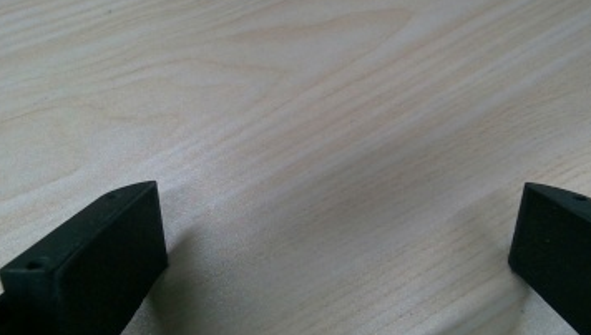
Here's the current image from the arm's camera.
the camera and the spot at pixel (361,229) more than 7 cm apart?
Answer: Yes.
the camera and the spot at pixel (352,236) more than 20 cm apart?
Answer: No.
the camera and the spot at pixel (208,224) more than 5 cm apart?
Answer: Yes.
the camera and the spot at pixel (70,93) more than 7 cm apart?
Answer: Yes.
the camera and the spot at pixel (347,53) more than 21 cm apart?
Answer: No.
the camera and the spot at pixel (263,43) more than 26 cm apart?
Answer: No.
